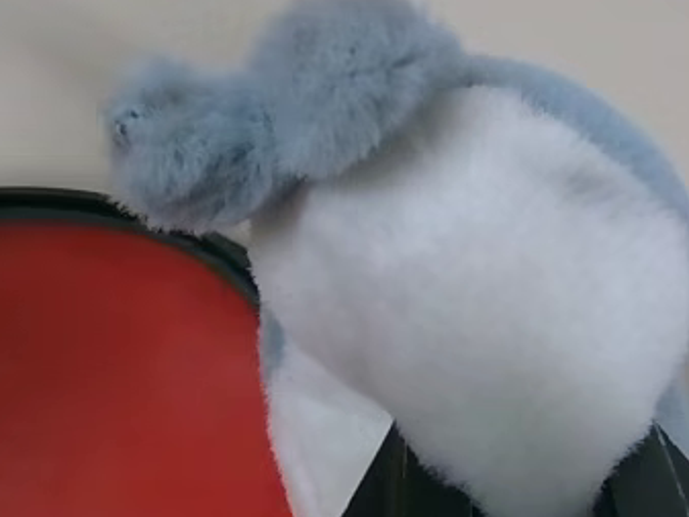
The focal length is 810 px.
Tell me the distance from the camera to the grey-and-white plush charm at (x=463, y=276). Measure in mm.
65 mm.
Need the farther of the spot at pixel (x=489, y=211) and the spot at pixel (x=338, y=417) from the camera.
The spot at pixel (x=338, y=417).
If you stretched a string from the spot at pixel (x=338, y=417) straight to the grey-and-white plush charm at (x=463, y=276), how long would it be, in mm?
30 mm.
Give the depth of the spot at pixel (x=397, y=199) relative to the camera. Measure in mm.
71 mm.
depth of the spot at pixel (x=436, y=330)
Measure in mm.
65 mm.
Give me the depth of the spot at pixel (x=180, y=95). Measure in mm.
76 mm.
Is the spot at pixel (x=456, y=460) nearer than 100 mm to the camera or not? (Y/N)
Y.
